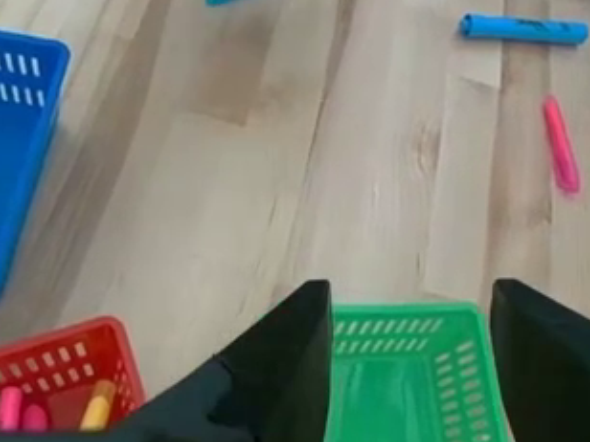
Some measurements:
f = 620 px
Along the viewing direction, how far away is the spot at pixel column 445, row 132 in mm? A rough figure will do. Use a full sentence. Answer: The depth of the spot at pixel column 445, row 132 is 459 millimeters.
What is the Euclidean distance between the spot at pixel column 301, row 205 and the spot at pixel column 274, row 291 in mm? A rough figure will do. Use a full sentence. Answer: The spot at pixel column 274, row 291 lies at a distance from the spot at pixel column 301, row 205 of about 63 millimeters.
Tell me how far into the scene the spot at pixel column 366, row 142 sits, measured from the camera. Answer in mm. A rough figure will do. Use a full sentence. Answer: The image puts the spot at pixel column 366, row 142 at a depth of 441 millimeters.
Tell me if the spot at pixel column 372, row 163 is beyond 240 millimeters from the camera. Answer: yes
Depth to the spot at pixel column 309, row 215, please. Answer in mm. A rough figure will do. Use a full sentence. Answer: Seen from the camera, the spot at pixel column 309, row 215 lies at a depth of 408 millimeters.
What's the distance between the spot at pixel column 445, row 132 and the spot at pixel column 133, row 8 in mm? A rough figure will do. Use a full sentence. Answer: Measured point to point, the spot at pixel column 445, row 132 and the spot at pixel column 133, row 8 are 245 millimeters apart.
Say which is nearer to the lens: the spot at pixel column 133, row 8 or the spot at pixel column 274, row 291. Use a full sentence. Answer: Looking at the spot at pixel column 133, row 8 and the spot at pixel column 274, row 291, what sits nearer the lens is the spot at pixel column 274, row 291.
